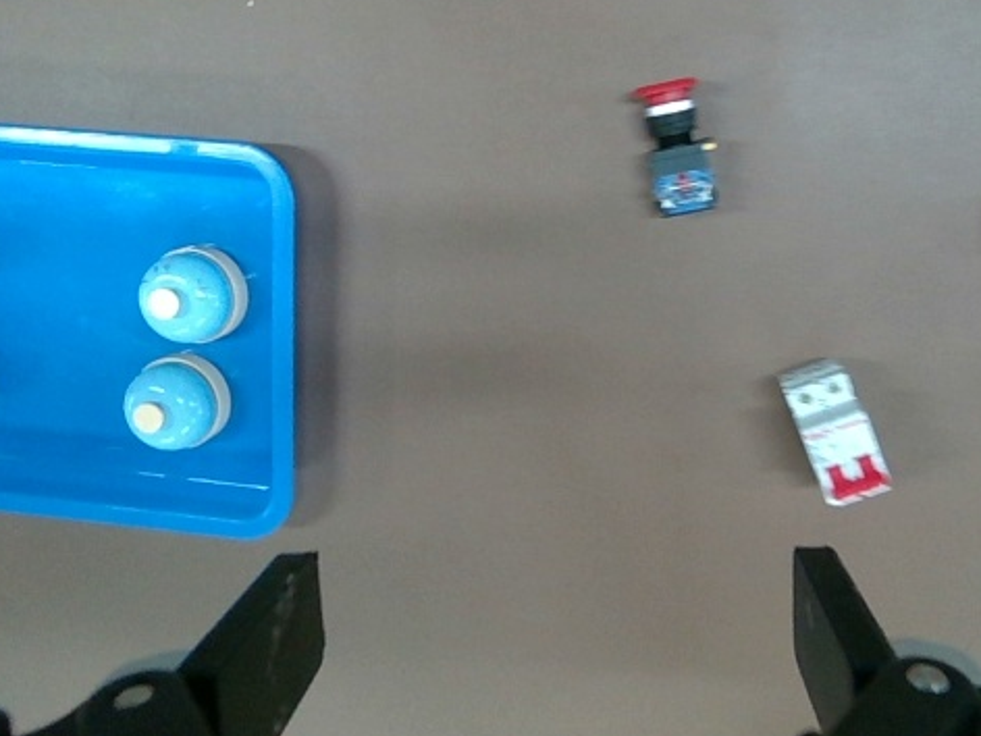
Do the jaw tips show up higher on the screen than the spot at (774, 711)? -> yes
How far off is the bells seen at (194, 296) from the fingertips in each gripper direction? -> left 24.6 centimeters, up 0.5 centimeters, forward 34.3 centimeters
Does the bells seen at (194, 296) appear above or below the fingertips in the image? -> above
